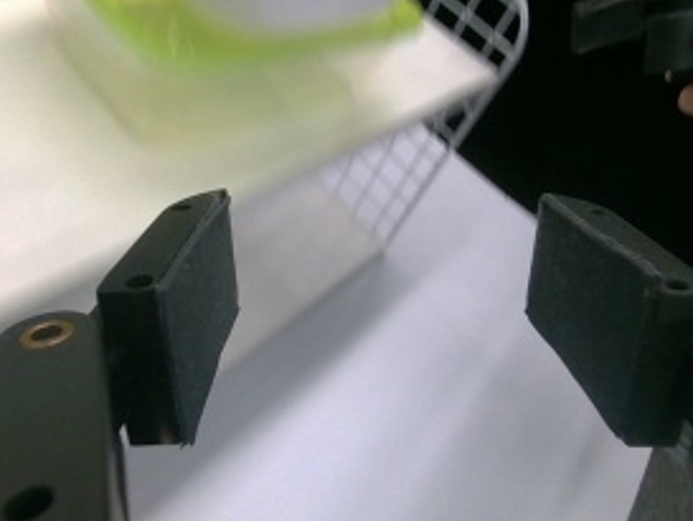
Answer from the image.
Could you tell me how far apart the surface at (41,382) and the surface at (387,346) really are, in m?

0.391 metres

Can you measure the surface at (422,265) to the surface at (316,410), in m?

0.187 metres

Give an estimate of the distance between the surface at (539,354) and the surface at (590,374). Use m.

0.433 metres

Would the surface at (539,354) be farther from the viewpoint than the surface at (316,410)? (Y/N)

Y

Looking at this photo, what's the depth of the surface at (590,374), in m?

0.094 metres

Report the depth value at the surface at (41,382). Use m.

0.063 metres

